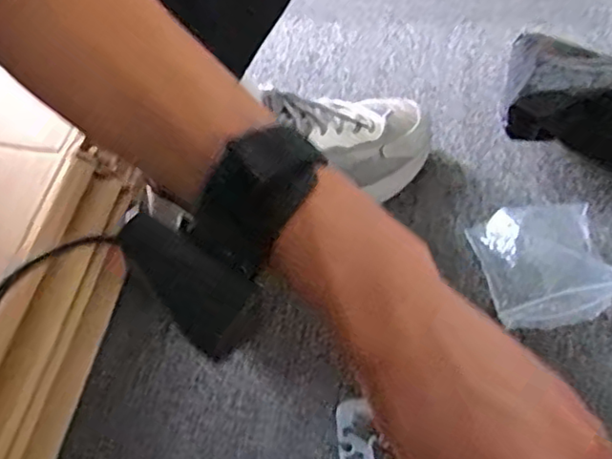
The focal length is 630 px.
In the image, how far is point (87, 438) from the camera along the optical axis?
1.385 ft

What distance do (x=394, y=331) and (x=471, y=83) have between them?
0.497 metres

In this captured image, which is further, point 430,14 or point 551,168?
point 430,14

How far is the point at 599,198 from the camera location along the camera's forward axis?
0.549 m

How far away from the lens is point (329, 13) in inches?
30.49

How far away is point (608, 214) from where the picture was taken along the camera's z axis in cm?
53.8

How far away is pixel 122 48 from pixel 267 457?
0.917ft

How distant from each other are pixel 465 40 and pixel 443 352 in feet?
1.860

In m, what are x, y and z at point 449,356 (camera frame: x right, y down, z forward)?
(0.055, 0.048, 0.240)

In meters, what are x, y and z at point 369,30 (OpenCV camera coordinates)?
(0.075, -0.238, 0.748)

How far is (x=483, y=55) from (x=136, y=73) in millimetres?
544

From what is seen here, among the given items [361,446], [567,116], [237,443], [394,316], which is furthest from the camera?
[567,116]

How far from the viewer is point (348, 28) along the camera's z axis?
751mm

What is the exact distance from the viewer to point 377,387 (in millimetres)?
249

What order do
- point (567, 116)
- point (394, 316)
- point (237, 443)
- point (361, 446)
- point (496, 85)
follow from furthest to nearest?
point (496, 85)
point (567, 116)
point (237, 443)
point (361, 446)
point (394, 316)

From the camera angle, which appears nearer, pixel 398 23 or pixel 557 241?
pixel 557 241

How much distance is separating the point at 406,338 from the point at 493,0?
2.196 ft

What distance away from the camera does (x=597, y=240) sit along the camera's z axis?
52.1 cm

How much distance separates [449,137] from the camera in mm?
608

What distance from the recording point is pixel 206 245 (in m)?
0.271

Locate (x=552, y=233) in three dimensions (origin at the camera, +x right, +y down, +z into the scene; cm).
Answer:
(19.3, 0.3, 49.7)

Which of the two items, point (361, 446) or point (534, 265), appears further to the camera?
point (534, 265)

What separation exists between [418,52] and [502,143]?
172 mm
